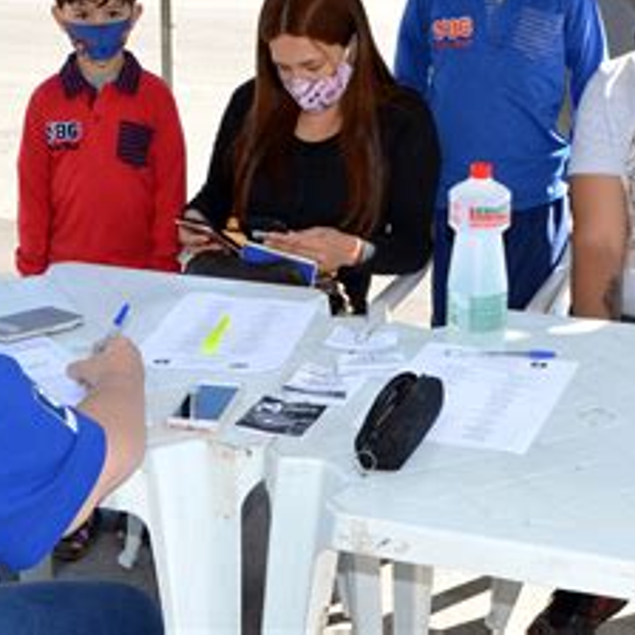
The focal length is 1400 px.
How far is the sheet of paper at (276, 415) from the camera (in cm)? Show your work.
Opposite edges: (237, 425), (327, 405)
Real size ≈ 15.0 cm
Size in the image = √((327 − 237)² + (425 − 405)²) = 92 px
Distance from the camera = focal length × real size / size in the image = 1400 × 15.0 / 92 = 228.3 cm
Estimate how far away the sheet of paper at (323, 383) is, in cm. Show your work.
Opposite edges: (280, 392), (366, 376)
Real size ≈ 15.0 cm
Size in the image = √((366 − 280)² + (392 − 376)²) = 87 px
Distance from the camera = focal length × real size / size in the image = 1400 × 15.0 / 87 = 241.4 cm
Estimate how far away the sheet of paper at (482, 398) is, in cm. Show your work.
Opposite edges: (407, 366), (571, 380)
Real size ≈ 27.5 cm
Size in the image = √((571 − 407)² + (380 − 366)²) = 165 px
Distance from the camera = focal length × real size / size in the image = 1400 × 27.5 / 165 = 233.3 cm
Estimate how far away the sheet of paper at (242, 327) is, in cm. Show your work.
Opposite edges: (140, 348), (321, 303)
Real size ≈ 35.7 cm
Size in the image = √((321 − 140)² + (348 − 303)²) = 187 px
Distance from the camera = focal length × real size / size in the image = 1400 × 35.7 / 187 = 267.3 cm
